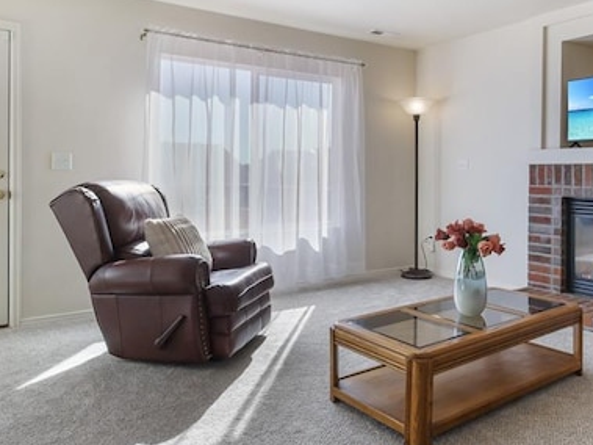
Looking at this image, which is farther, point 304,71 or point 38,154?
point 304,71

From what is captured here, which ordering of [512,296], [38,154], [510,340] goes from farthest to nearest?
[38,154] > [512,296] > [510,340]

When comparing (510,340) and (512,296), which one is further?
(512,296)

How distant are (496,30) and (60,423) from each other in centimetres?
442

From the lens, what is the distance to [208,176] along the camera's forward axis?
13.7 ft

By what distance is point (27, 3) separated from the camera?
359 centimetres

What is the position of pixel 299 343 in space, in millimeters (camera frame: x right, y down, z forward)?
(25, 730, 3217)

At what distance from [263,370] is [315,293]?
1.87 m

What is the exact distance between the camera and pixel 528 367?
8.31 ft

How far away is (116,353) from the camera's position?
9.68 ft

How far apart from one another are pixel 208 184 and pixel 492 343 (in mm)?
2643

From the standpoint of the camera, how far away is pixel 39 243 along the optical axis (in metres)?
3.71

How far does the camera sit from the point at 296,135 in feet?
15.1

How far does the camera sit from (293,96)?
459 centimetres

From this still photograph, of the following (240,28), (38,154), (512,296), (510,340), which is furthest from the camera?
(240,28)

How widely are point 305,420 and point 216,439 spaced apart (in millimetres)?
370

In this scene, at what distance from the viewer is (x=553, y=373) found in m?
2.45

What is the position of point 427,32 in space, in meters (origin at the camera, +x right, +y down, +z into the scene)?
(1.23, -1.77, 4.76)

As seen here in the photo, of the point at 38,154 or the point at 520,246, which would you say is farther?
the point at 520,246

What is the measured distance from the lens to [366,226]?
519 centimetres

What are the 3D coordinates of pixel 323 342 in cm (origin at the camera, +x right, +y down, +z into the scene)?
(17, 73, 324)

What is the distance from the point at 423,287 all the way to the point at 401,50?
244 centimetres

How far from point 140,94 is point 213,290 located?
76.9 inches
